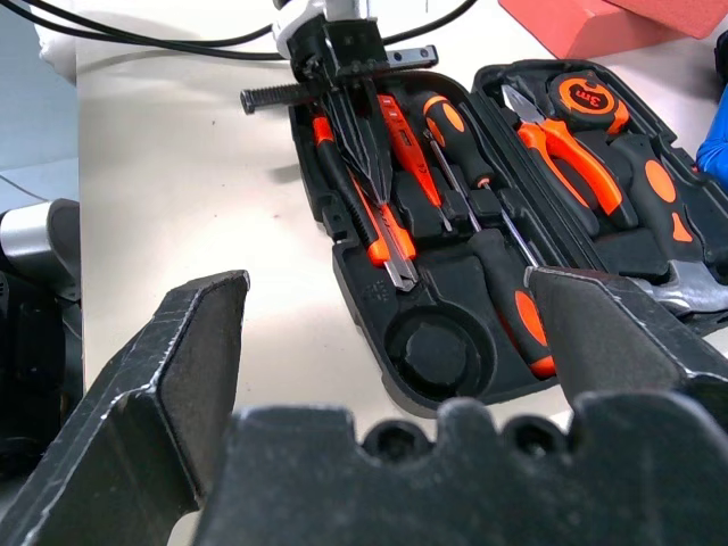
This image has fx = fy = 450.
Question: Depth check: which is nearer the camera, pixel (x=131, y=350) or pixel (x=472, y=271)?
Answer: Pixel (x=131, y=350).

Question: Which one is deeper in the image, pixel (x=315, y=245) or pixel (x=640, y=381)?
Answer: Pixel (x=315, y=245).

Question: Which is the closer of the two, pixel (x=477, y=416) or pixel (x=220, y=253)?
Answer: Pixel (x=477, y=416).

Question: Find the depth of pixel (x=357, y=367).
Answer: Around 23.6 cm.

